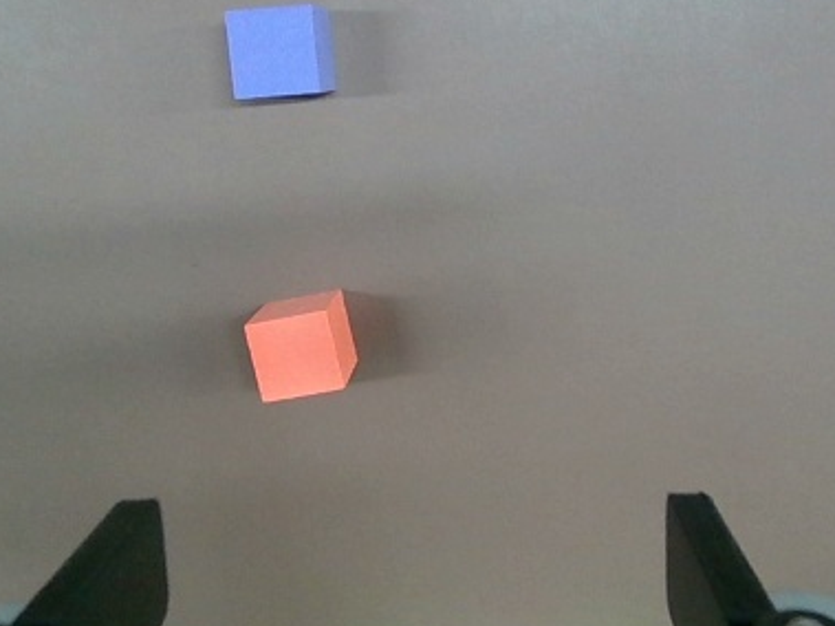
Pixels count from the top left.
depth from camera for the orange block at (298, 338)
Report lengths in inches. 24.2 inches or so.
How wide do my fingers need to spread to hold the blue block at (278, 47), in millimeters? 69 millimeters
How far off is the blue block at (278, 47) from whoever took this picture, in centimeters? Estimated at 57.7 centimeters.
